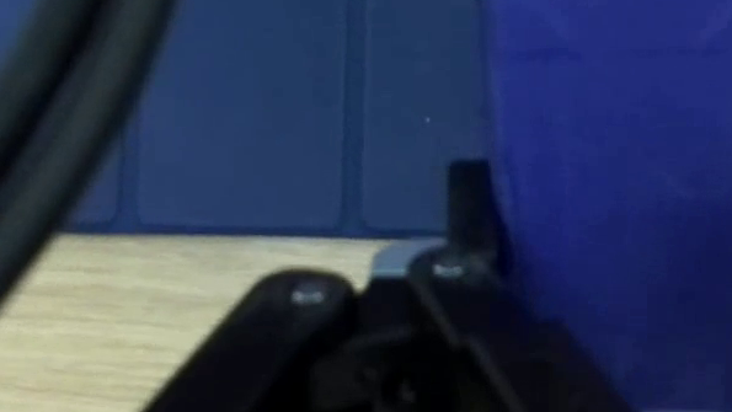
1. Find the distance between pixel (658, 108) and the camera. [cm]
14.4 centimetres
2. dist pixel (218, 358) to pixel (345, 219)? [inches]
7.0 inches
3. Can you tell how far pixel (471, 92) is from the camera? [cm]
27.4 centimetres
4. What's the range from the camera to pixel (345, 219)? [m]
0.285 metres
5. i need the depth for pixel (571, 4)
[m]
0.143 metres
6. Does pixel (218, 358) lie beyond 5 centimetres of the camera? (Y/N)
Y
